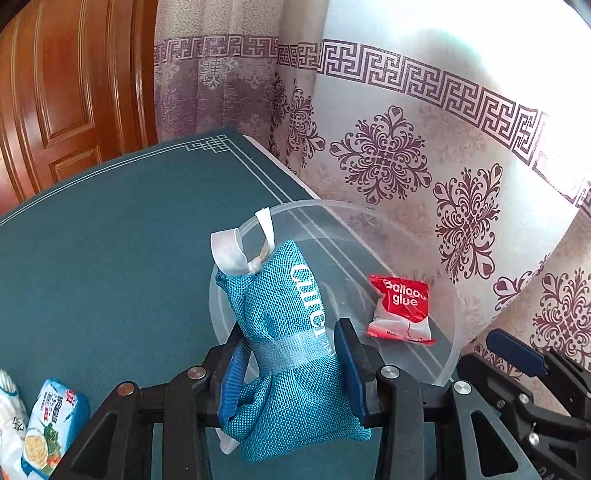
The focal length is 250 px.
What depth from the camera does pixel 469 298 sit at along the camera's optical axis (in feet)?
0.618

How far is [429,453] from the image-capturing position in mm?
121

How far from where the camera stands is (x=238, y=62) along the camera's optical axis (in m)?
0.371

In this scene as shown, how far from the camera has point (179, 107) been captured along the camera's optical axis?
0.385 m

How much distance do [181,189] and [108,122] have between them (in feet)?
1.864

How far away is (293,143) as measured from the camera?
0.429 meters

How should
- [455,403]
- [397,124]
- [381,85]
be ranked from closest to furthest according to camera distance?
[455,403] → [381,85] → [397,124]

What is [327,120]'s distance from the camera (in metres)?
0.288

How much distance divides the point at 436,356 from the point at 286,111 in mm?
497

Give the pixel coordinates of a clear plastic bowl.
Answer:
[453, 320]

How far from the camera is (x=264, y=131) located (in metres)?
0.498

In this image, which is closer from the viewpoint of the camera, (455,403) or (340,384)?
(455,403)

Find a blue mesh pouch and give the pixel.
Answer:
(286, 300)

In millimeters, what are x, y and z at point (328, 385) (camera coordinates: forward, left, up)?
(85, -13, -57)

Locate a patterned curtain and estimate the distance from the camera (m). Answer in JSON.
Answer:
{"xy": [415, 158], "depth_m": 0.285}

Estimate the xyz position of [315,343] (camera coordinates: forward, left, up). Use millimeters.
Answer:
(90, -8, -40)

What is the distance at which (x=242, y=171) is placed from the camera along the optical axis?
361 mm

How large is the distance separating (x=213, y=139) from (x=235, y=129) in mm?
61

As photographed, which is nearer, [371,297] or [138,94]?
[371,297]

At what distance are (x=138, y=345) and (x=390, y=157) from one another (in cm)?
35.4
